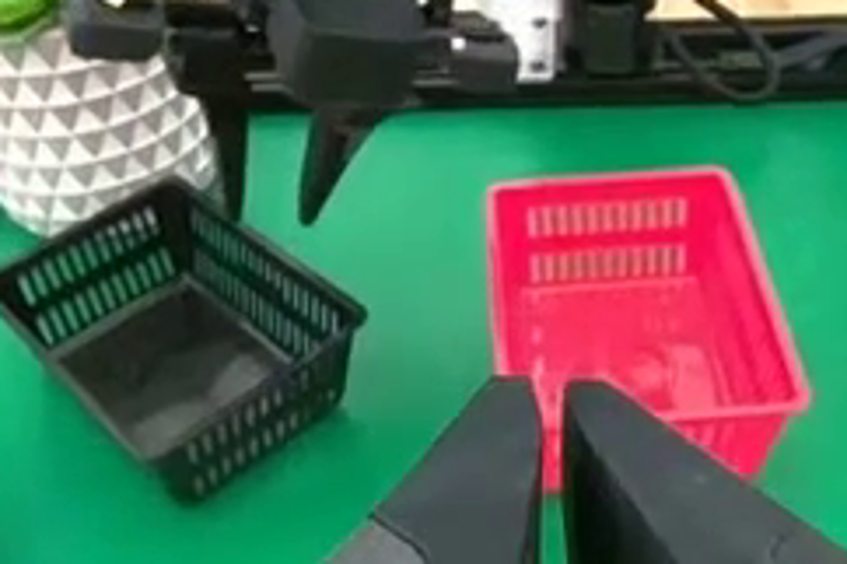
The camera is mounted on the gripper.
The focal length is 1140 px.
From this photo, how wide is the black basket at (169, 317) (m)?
0.110 metres
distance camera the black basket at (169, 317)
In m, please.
0.562 metres
